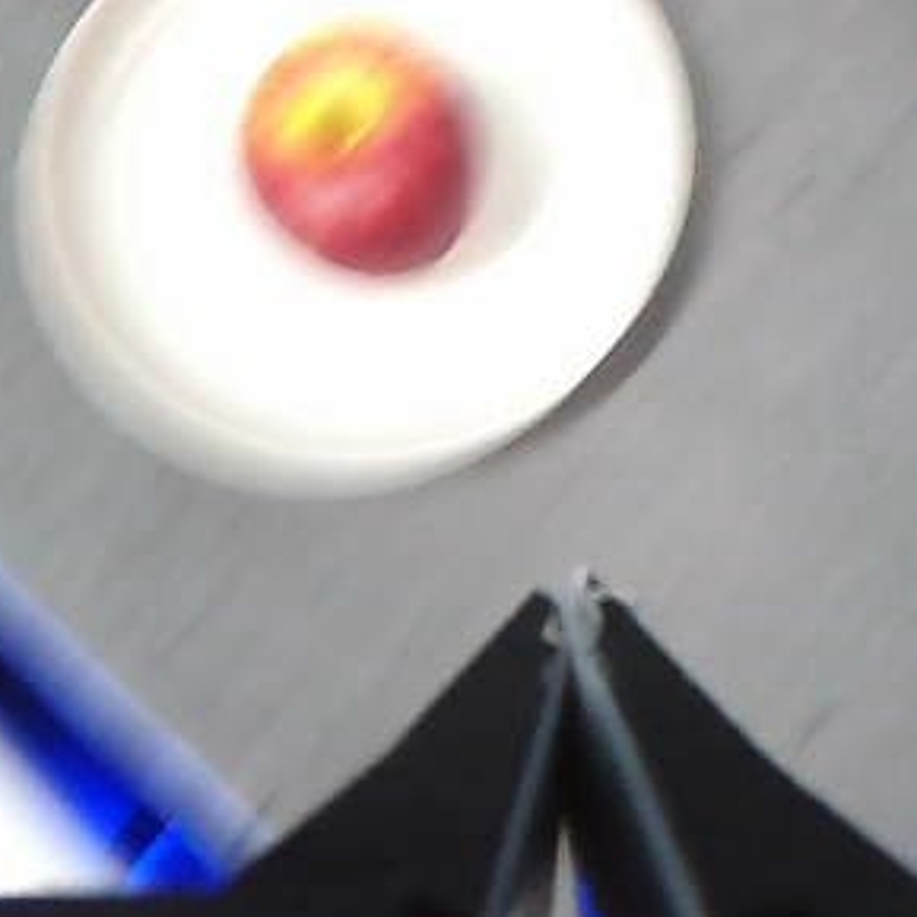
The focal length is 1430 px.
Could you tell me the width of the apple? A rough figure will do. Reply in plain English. I'd say 64mm.
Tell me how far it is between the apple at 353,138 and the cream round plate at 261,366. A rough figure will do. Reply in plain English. Close to 85mm.
